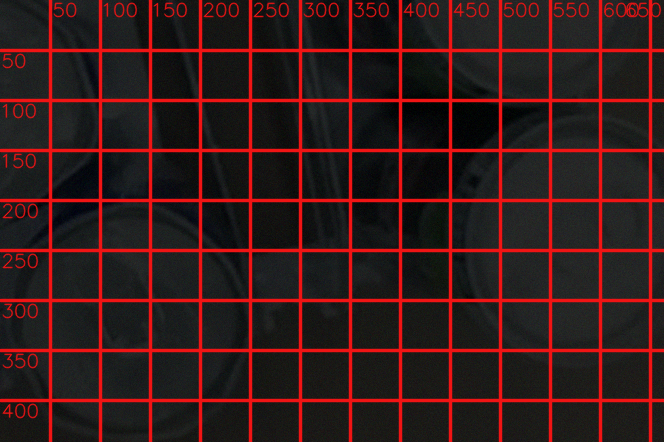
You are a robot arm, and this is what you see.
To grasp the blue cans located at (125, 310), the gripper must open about 0.048 m.
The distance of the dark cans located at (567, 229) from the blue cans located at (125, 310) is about 0.095 m.
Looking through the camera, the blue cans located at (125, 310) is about 0.213 m away.
